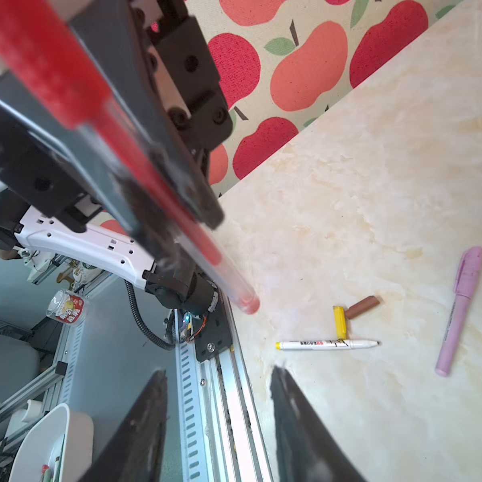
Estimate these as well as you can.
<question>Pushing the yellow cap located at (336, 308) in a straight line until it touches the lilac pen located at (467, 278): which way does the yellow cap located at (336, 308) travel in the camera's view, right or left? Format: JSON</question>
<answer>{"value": "right"}</answer>
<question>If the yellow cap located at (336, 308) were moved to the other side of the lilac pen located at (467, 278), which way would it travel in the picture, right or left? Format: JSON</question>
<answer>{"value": "right"}</answer>
